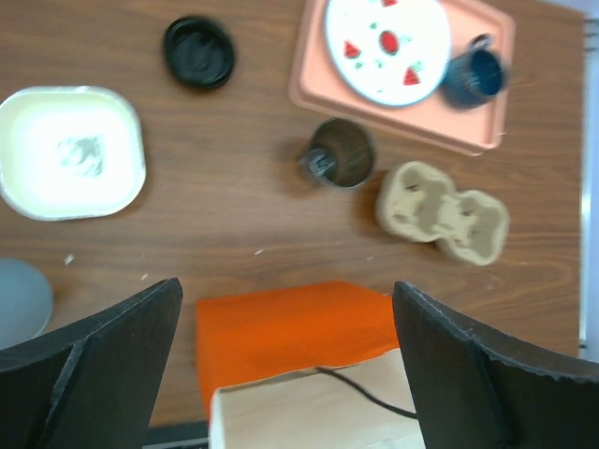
Please estimate how far the bag near 290,327 lies from the point at 398,214.
1: 0.156 m 2: 0.518 m 3: 0.285 m
Answer: 3: 0.285 m
Please estimate how far the point at 443,18 lies from the point at 349,152.
1: 0.287 m 2: 1.040 m 3: 0.547 m 4: 0.151 m
Answer: 1: 0.287 m
Please estimate how far the point at 518,113 lies from the point at 337,52.
1: 0.376 m 2: 0.077 m 3: 0.131 m 4: 0.222 m
Answer: 1: 0.376 m
Please estimate how far the point at 95,168 lies from the point at 19,292.
1: 0.091 m 2: 0.161 m 3: 0.284 m 4: 0.052 m
Answer: 2: 0.161 m
